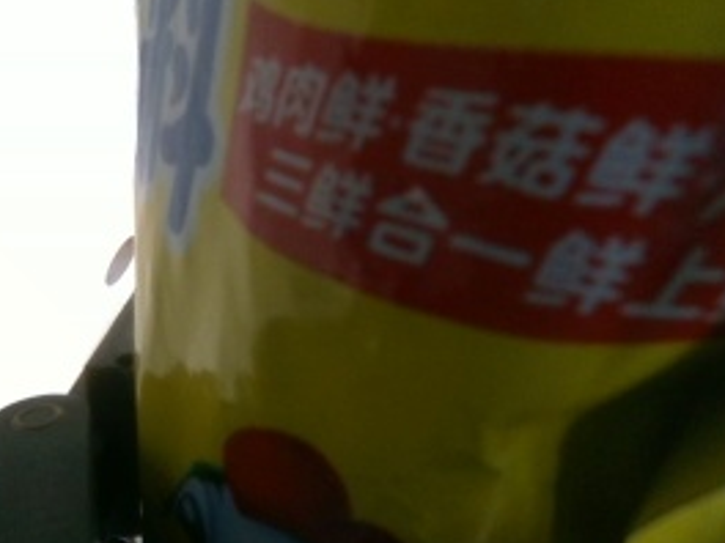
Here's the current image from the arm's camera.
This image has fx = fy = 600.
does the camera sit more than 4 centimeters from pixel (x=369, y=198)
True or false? true
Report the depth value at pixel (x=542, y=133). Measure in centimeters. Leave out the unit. 4.8
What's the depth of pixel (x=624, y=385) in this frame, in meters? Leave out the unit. 0.055
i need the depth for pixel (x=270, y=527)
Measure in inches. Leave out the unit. 2.6
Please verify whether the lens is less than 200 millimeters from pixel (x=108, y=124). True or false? false
